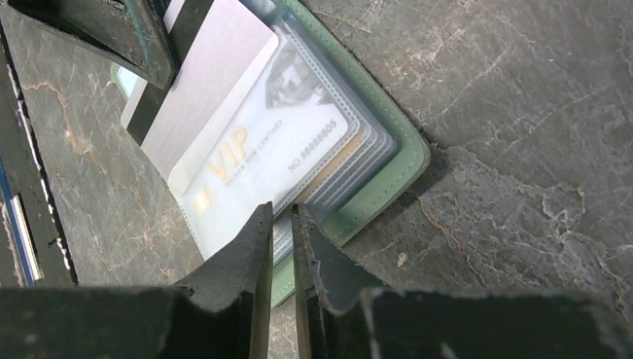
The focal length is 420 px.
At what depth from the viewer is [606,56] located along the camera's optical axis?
0.115 m

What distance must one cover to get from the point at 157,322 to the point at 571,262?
4.92 inches

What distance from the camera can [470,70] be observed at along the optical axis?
0.438 feet

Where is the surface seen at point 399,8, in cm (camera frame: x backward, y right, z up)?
(-14.3, 2.8, 5.8)

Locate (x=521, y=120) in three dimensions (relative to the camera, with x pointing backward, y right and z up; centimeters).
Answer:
(-12.7, 6.0, 1.8)

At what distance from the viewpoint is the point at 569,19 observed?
11.9 cm

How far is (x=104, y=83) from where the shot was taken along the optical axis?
9.42 inches

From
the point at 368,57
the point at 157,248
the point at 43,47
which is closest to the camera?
the point at 368,57

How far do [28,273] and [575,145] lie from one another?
363mm

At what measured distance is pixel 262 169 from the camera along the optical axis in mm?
156

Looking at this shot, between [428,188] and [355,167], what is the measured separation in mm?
26

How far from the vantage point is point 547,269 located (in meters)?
0.128

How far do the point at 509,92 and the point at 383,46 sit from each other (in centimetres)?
4.4

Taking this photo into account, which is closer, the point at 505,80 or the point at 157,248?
the point at 505,80

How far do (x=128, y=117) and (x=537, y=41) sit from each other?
17.1cm

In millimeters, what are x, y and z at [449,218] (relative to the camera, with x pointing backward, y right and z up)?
(-141, 43, -13)

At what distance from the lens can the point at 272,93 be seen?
0.152 meters

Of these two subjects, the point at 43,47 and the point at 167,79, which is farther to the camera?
the point at 43,47

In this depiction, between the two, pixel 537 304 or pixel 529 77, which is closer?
pixel 537 304

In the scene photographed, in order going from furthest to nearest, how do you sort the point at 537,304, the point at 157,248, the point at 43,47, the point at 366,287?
the point at 43,47 > the point at 157,248 > the point at 366,287 > the point at 537,304

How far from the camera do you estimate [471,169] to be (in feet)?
0.447

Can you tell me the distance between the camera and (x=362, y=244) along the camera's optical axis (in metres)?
0.159

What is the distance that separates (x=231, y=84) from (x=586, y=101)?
0.117 metres
